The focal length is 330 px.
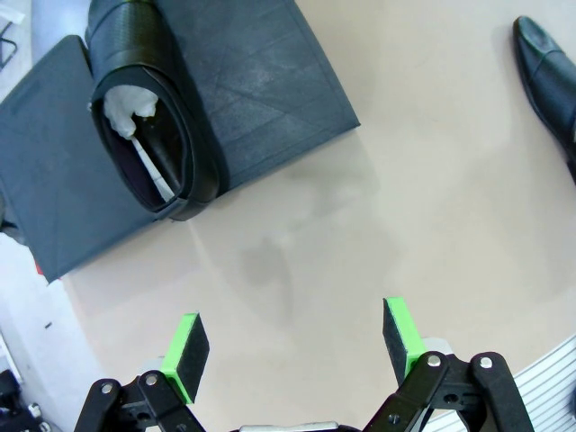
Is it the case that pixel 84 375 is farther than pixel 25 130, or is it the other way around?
pixel 84 375

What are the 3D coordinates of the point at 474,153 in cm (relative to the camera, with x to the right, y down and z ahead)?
(22.0, -8.1, 34.3)

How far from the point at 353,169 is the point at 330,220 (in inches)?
2.49

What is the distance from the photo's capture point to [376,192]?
360 millimetres

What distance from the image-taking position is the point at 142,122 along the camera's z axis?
26.8cm

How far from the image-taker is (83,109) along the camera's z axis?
0.293m

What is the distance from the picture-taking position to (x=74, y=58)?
0.275 meters

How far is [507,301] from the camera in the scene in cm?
34.4

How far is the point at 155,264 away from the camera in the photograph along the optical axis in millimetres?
395

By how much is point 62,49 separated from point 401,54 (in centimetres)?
40.2

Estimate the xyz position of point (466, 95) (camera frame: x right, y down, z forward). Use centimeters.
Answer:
(21.5, -15.3, 34.0)

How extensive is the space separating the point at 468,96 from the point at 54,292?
6.466 ft

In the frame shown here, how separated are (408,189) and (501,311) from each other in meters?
0.203

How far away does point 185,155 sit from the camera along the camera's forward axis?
0.737 feet

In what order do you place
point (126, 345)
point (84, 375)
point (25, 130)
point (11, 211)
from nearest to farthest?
1. point (25, 130)
2. point (11, 211)
3. point (126, 345)
4. point (84, 375)

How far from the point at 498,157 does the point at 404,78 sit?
0.149m

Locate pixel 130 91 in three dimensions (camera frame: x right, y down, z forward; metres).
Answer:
(-0.142, -0.115, 0.252)

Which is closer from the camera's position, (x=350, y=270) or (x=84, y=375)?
(x=350, y=270)

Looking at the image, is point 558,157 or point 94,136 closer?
point 94,136

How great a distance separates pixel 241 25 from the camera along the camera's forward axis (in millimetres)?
275

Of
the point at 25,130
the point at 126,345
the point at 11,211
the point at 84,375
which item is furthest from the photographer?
the point at 84,375

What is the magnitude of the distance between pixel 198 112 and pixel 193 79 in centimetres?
3.4

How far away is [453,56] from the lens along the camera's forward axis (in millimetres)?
339
